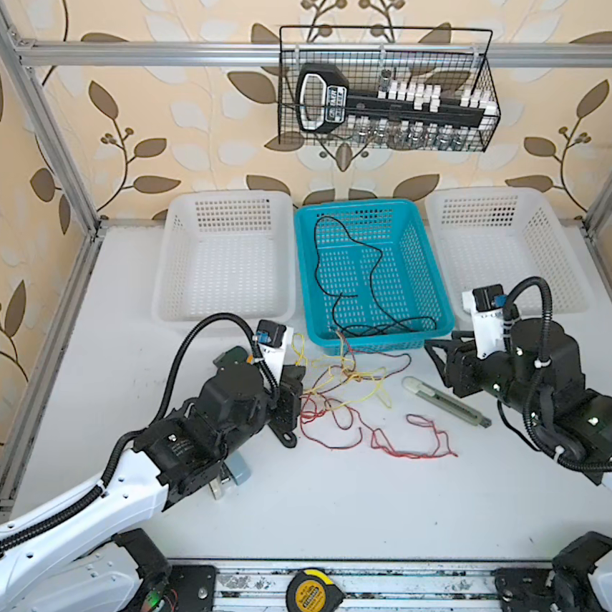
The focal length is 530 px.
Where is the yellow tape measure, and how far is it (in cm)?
(311, 595), 72.5 cm
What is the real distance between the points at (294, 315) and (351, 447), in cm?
24.7
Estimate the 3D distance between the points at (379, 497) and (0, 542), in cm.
56.2
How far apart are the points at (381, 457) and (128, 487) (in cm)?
46.2
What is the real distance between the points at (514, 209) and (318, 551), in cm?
80.5
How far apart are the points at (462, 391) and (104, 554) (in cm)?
48.4
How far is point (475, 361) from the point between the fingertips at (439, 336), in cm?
10.4
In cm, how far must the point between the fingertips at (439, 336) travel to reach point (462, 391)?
11.0
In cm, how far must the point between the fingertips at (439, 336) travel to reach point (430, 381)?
21.0
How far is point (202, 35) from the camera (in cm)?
92.6
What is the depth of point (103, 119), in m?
1.06
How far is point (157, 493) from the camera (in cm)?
53.6
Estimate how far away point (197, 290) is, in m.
1.10
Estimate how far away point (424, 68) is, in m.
0.93
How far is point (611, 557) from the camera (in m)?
0.64
